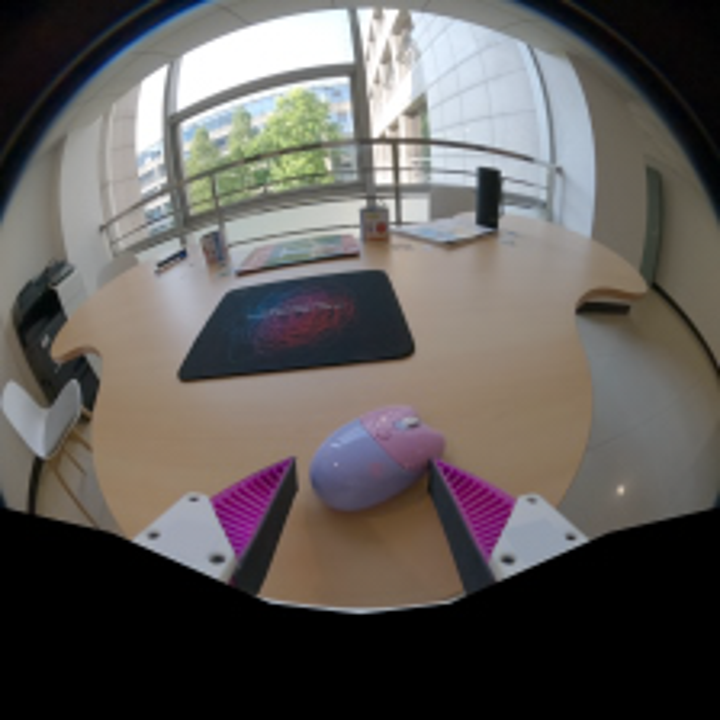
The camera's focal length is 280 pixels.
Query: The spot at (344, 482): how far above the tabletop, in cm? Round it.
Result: 3
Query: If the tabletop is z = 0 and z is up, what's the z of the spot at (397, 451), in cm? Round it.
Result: 3
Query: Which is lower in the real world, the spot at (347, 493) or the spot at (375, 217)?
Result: spot at (347, 493)
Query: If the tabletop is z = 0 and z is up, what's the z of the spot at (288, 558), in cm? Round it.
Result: 0
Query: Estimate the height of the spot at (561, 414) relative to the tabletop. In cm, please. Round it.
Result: 0
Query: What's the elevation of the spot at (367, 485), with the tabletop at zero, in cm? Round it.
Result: 3
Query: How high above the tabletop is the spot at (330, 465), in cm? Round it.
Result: 3
